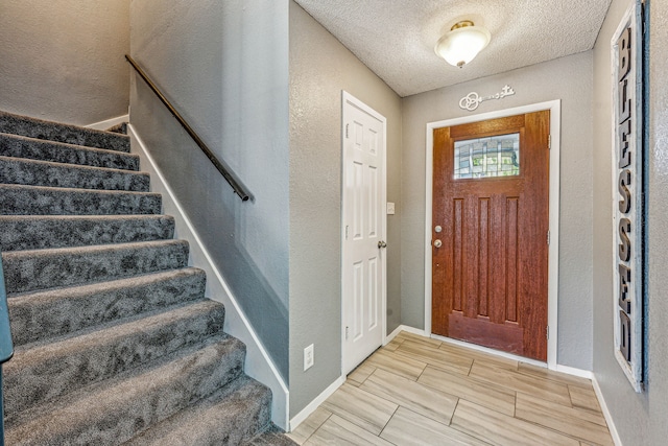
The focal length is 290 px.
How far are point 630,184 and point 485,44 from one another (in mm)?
1179

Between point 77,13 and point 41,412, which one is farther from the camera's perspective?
point 77,13

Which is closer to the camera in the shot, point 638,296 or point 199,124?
point 638,296

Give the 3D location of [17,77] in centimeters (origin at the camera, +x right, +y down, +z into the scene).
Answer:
(-288, -132, 263)

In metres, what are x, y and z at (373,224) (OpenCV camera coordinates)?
(0.33, 0.01, 2.41)

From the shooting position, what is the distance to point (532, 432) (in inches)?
62.6

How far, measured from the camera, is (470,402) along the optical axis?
5.99 feet

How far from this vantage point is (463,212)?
2.54 metres

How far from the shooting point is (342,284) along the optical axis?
2029 millimetres

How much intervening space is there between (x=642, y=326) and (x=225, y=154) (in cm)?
223

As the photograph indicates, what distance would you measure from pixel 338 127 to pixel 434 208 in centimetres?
126

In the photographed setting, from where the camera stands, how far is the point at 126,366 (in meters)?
1.44

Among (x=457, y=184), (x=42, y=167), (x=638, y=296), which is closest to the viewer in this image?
(x=638, y=296)

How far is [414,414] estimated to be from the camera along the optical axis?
5.69 feet

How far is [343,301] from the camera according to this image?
204 cm

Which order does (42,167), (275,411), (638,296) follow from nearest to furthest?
(638,296) → (275,411) → (42,167)

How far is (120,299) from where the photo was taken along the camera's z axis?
1608 millimetres

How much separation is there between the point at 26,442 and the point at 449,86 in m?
3.31

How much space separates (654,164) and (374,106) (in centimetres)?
175

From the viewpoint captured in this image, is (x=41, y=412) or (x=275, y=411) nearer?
(x=41, y=412)

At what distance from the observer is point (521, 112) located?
7.53ft

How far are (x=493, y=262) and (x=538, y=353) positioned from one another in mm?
747

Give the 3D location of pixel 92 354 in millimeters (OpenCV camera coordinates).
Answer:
(-1103, 600, 1324)
